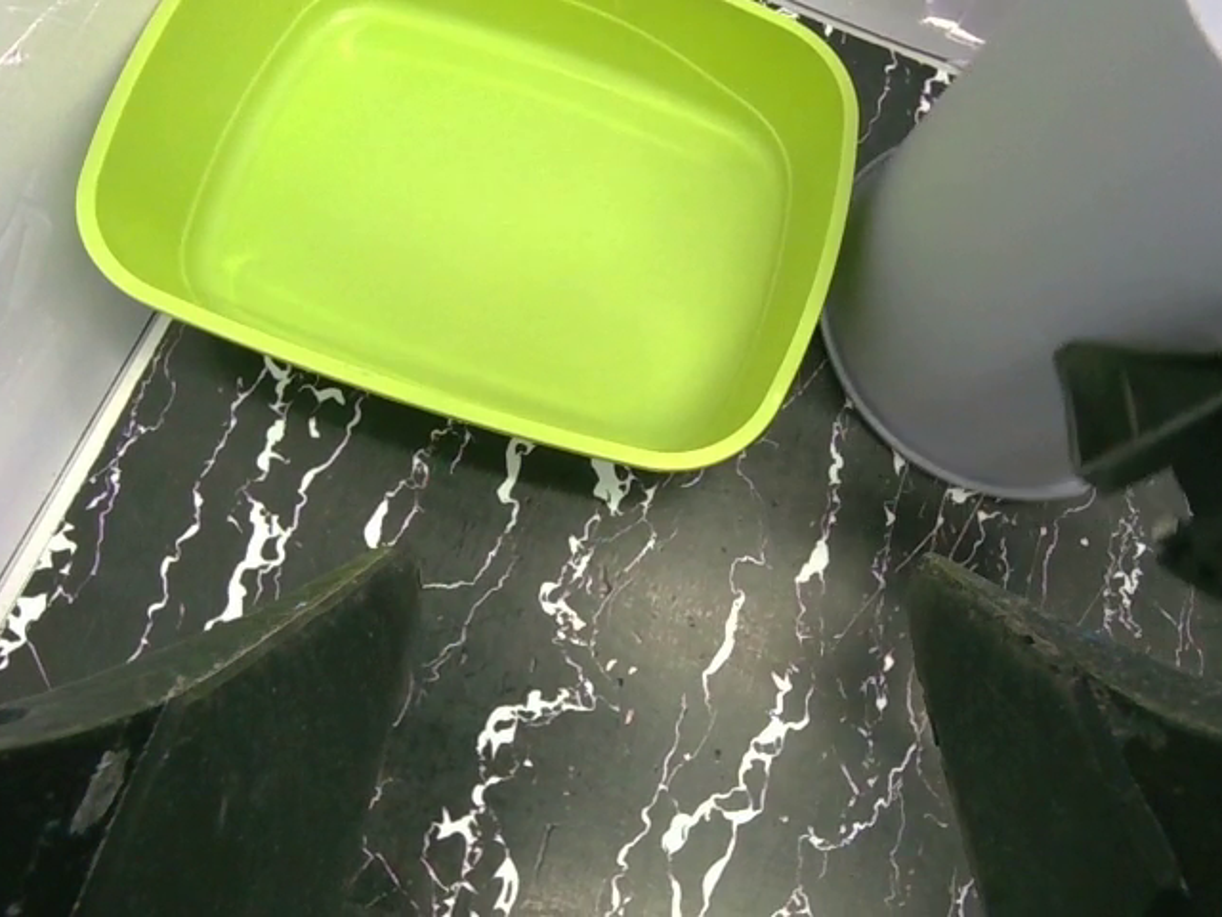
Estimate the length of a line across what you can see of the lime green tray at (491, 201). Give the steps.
Physical size ≈ 36.1 cm
Edges: (116, 89), (831, 268)
Size in the image = √((831 - 116)² + (268 - 89)²) = 737 px
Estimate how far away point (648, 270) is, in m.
0.495
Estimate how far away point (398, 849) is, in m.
0.406
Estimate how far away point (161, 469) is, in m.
0.433
